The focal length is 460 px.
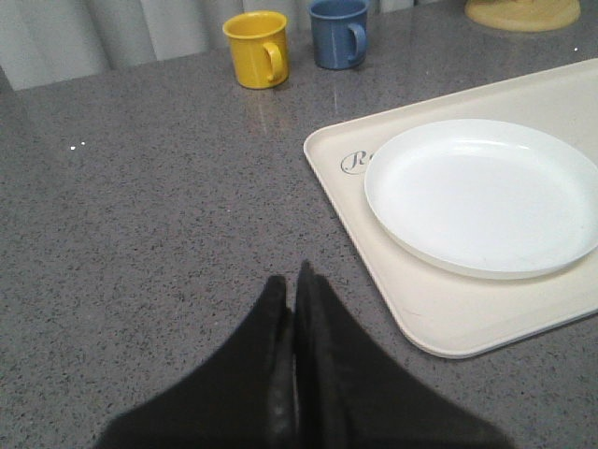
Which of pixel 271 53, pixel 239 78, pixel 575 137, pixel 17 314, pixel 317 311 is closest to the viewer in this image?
pixel 317 311

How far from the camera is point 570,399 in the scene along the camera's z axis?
0.839ft

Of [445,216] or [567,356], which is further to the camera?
[445,216]

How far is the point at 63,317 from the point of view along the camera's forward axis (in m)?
0.334

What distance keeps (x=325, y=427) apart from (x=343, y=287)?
26.2 cm

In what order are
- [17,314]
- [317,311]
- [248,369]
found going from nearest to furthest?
[248,369], [317,311], [17,314]

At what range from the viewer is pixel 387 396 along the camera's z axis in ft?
0.219

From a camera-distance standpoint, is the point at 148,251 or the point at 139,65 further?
the point at 139,65

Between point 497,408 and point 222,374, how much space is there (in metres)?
0.237

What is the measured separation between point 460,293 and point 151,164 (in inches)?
12.71

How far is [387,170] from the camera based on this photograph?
1.344 feet

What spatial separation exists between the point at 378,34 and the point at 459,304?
0.478m

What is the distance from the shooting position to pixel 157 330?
1.039ft

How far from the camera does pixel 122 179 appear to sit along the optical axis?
18.03 inches

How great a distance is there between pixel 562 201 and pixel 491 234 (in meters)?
0.070

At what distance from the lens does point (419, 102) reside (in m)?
0.515

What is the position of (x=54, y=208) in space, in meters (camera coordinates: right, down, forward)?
(-0.229, 0.004, 0.432)

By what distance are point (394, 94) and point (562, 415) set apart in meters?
0.376

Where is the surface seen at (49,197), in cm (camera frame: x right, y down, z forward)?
(-24.2, -0.6, 44.6)

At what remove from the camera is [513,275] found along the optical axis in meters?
0.308

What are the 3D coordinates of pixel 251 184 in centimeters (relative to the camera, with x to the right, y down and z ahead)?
(-4.5, -1.8, 43.0)

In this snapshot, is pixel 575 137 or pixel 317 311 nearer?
pixel 317 311

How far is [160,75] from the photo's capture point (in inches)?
24.98
